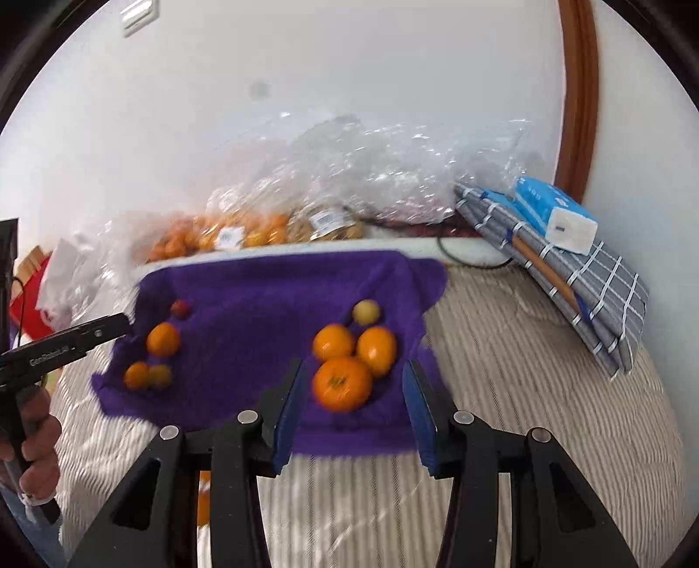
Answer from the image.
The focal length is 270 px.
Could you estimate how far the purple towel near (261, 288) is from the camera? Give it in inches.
About 12.6 in
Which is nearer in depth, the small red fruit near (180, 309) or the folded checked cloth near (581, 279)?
The folded checked cloth
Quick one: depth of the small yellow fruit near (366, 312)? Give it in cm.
About 25.8 cm
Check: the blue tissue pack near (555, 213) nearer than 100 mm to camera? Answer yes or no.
No
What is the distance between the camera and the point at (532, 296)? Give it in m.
About 0.287 m
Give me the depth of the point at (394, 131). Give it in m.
About 0.331 m
